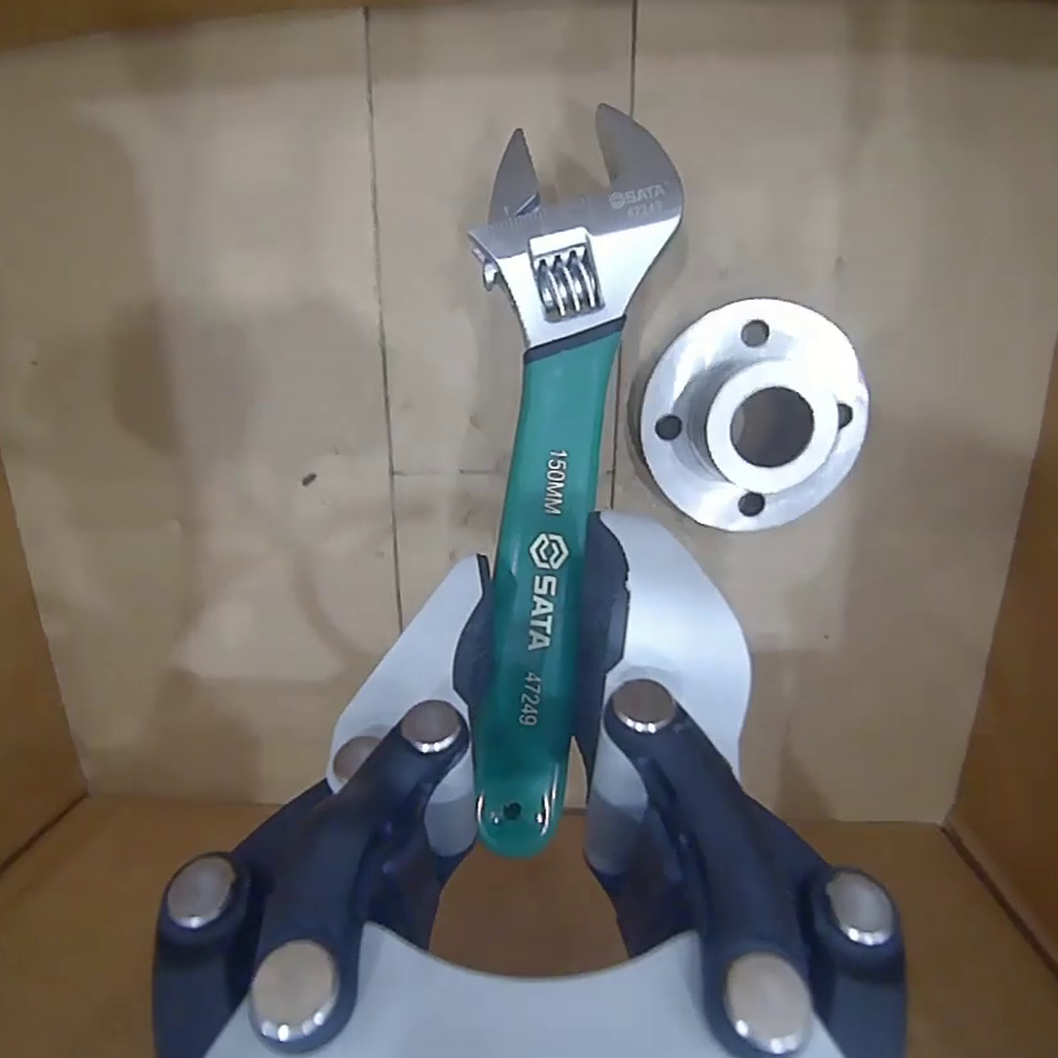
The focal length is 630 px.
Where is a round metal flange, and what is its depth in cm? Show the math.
Location: (757, 401)
Edge pixels: (675, 504), (833, 324)
Span in pixels = sqrt((833 - 675)**2 + (504 - 324)**2) = 240 px
Real span ~ 5.7 cm
Depth = focal length * real span / span in pixels = 630 * 5.7 / 240 = 15.0 cm
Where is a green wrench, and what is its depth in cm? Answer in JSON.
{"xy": [572, 267], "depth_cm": 11.8}
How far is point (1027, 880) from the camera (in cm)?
15.8
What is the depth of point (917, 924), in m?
0.161
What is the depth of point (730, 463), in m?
0.143
